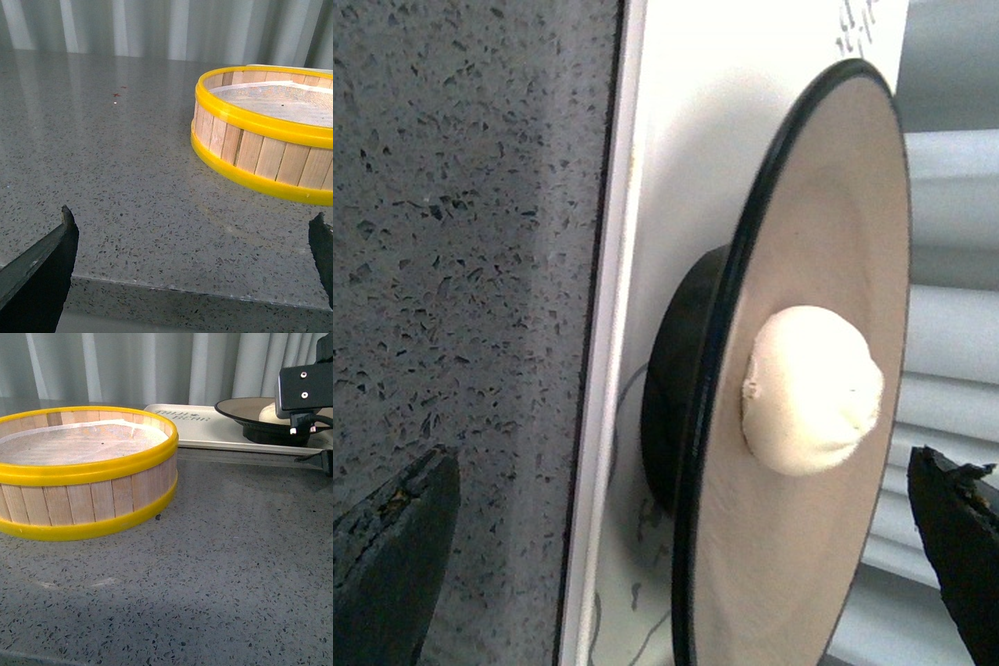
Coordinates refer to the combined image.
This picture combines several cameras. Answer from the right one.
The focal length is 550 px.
<question>Which of the white bun @ (811, 392) and the cream-white tray @ (739, 82) is closer to the fingertips?
[a] the white bun
[b] the cream-white tray</question>
<answer>a</answer>
